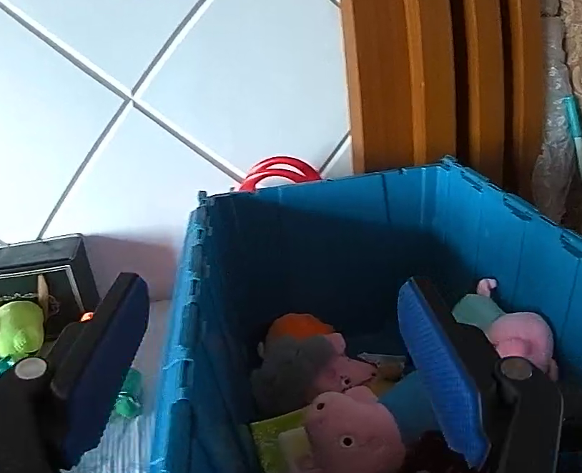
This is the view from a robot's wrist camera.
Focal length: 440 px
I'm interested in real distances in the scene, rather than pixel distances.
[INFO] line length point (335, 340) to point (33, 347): 52.3 cm
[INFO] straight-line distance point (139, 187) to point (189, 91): 22.4 cm
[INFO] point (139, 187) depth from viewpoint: 86.9 cm
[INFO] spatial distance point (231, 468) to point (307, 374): 28.0 cm
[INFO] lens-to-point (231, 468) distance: 31.8 cm
